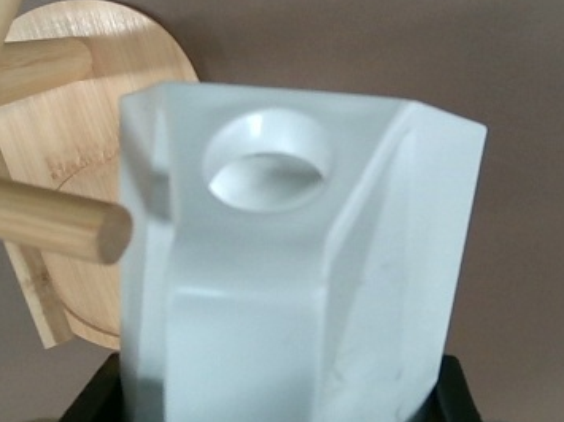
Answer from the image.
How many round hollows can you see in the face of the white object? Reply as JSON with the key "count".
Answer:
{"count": 1}
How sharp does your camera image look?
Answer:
The image is a little soft, with fine detail slightly blurred.
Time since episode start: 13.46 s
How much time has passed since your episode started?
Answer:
13.46 s
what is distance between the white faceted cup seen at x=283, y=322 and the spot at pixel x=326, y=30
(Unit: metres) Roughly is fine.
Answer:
0.30
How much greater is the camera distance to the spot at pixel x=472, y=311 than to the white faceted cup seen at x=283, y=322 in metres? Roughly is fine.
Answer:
0.33
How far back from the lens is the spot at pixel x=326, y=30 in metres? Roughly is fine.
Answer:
0.36
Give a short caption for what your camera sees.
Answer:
White faceted object beside wooden stand
